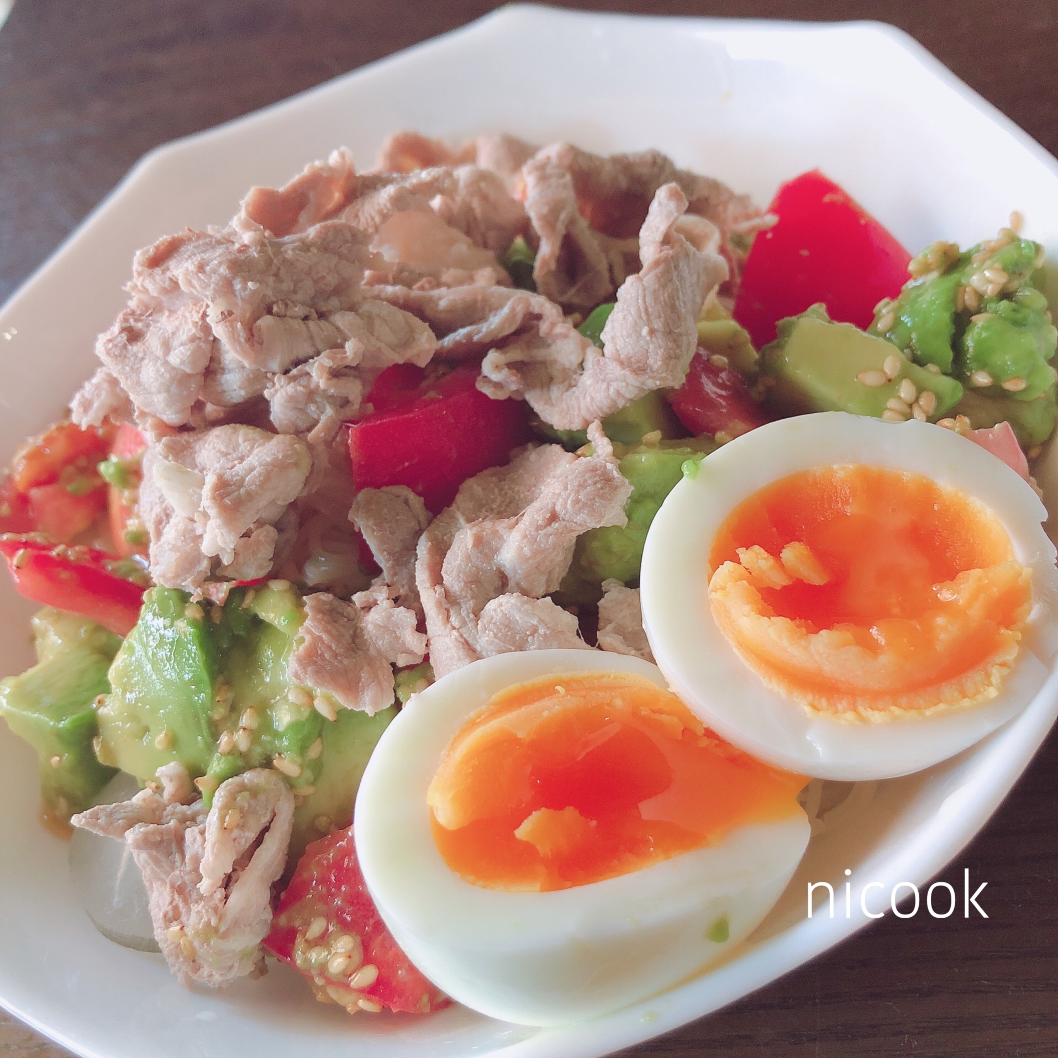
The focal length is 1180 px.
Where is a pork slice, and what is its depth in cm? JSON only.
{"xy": [626, 333], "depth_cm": 14.6}
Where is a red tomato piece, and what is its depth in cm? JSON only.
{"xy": [352, 920], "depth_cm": 14.1}
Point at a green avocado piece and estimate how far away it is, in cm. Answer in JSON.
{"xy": [839, 368], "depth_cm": 15.1}
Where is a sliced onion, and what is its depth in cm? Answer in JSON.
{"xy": [112, 878], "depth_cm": 15.5}
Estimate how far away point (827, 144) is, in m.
0.200
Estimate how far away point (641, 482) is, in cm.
14.5
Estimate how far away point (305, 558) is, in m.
0.160
